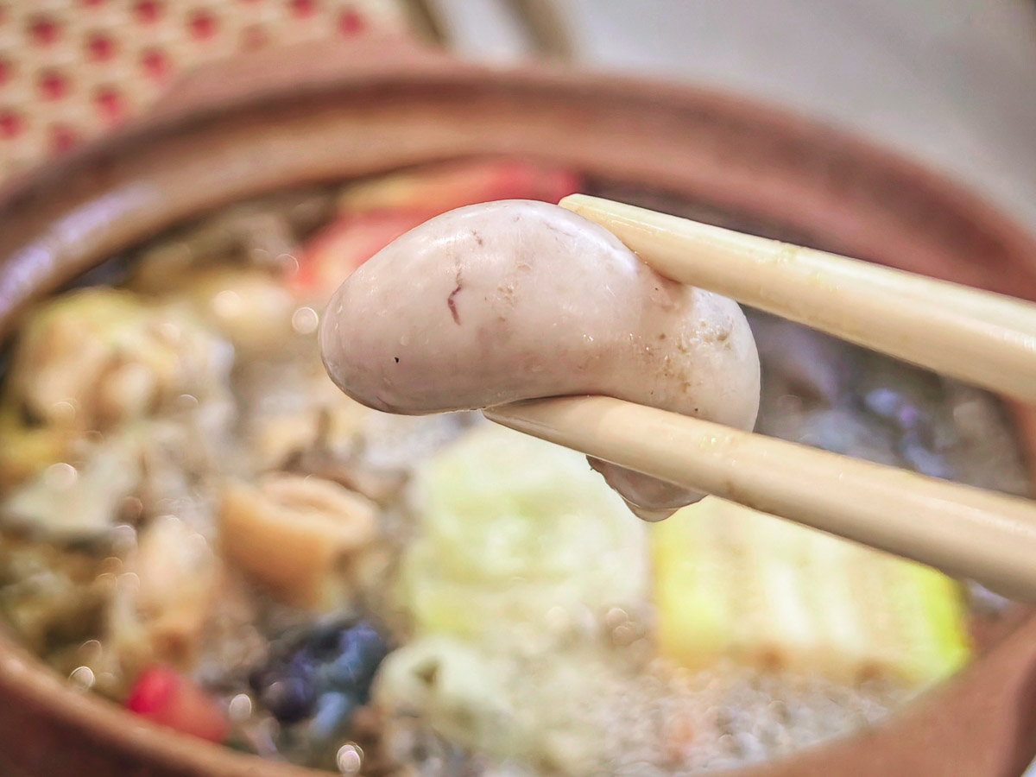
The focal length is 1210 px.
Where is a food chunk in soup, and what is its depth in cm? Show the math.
Position in the image: (538, 327)
Opposite edges: (336, 293), (758, 368)
Apparent span = sqrt((758 - 336)^2 + (368 - 293)^2) = 429 px
Actual span: about 4.1 cm
Depth = focal length * actual span / apparent span = 1210 * 4.1 / 429 = 11.6 cm
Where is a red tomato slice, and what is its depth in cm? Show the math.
Position in the image: (413, 209)
Opposite edges: (300, 257), (571, 172)
Apparent span = sqrt((571 - 300)^2 + (257 - 172)^2) = 284 px
Actual span: about 5.9 cm
Depth = focal length * actual span / apparent span = 1210 * 5.9 / 284 = 25.1 cm
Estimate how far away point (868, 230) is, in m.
0.230
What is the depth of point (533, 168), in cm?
25.1
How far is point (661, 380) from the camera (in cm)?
11.9
